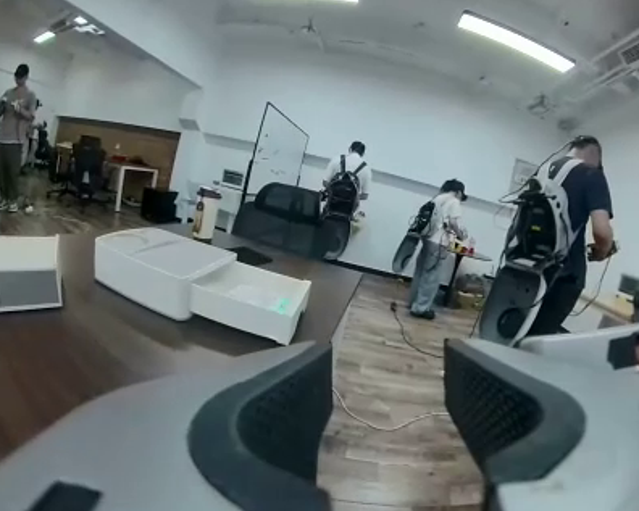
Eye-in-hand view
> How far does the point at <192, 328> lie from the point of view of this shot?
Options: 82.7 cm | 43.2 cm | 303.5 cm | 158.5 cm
43.2 cm
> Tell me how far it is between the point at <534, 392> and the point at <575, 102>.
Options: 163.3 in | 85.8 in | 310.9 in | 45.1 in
163.3 in
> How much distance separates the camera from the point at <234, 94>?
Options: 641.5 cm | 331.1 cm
331.1 cm
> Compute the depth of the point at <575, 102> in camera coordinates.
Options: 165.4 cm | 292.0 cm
165.4 cm
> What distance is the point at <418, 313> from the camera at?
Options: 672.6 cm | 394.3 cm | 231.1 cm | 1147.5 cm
231.1 cm
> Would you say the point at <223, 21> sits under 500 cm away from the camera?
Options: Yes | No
Yes
